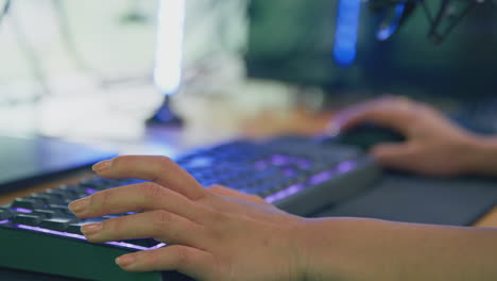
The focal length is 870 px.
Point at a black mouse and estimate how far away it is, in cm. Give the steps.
Location: (367, 136)
Edge pixels: (326, 141), (403, 135)
Size in the image = sqrt((403 - 326)^2 + (141 - 135)^2) = 77 px
Physical size ≈ 9.5 cm
Distance = focal length * physical size / size in the image = 870 * 9.5 / 77 = 107.3 cm
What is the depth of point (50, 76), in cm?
96.1
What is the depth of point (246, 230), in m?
0.695
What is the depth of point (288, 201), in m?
0.801
